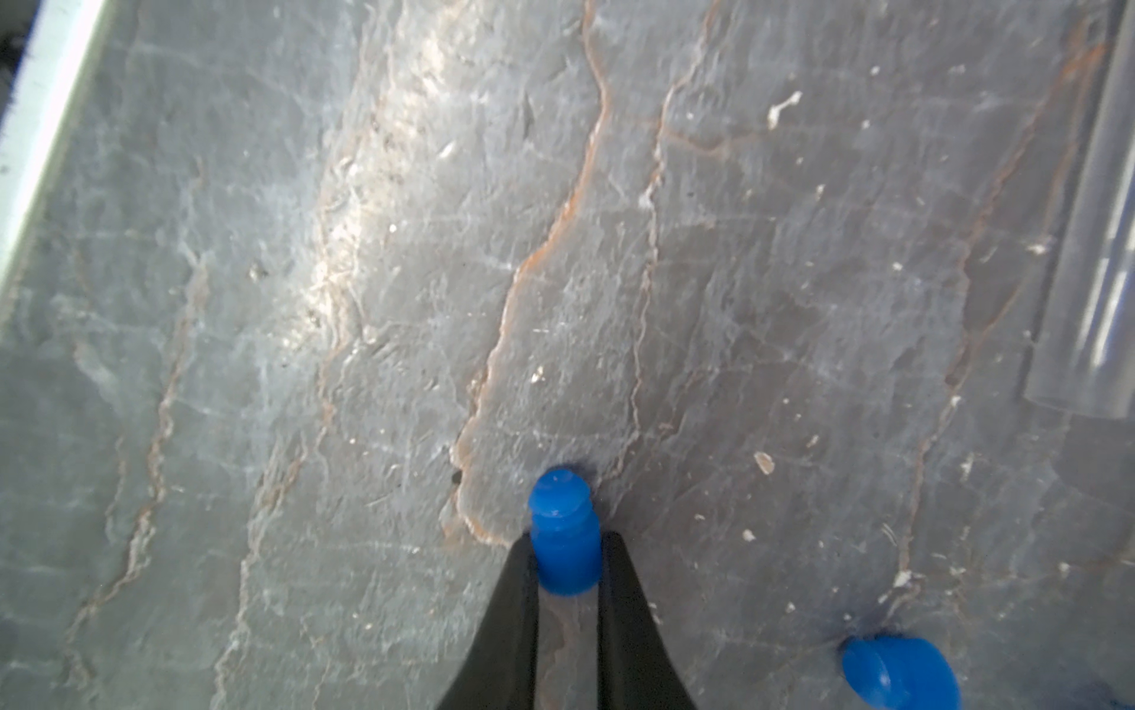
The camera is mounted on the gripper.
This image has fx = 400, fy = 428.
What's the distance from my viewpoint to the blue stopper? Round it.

roughly 8 centimetres

